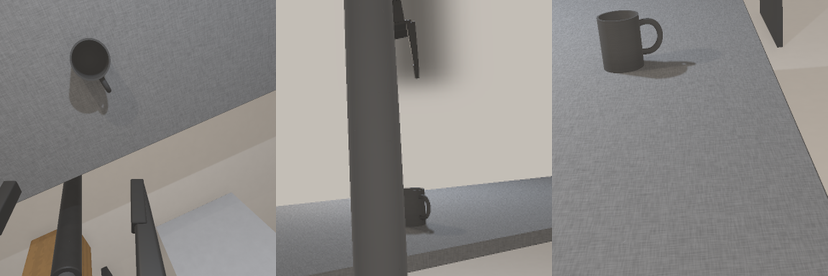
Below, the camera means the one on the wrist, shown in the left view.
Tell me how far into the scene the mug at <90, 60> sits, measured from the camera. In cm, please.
It's roughly 42.8 centimeters from the lens.
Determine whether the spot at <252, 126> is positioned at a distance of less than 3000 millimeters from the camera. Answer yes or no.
Yes.
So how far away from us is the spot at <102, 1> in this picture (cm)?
The spot at <102, 1> sits about 39.9 centimeters away.
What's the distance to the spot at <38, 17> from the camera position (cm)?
About 38.3 centimeters.
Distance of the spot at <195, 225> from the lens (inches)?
Somewhere near 64.8 inches.
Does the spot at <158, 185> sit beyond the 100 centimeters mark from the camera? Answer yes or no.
Yes.
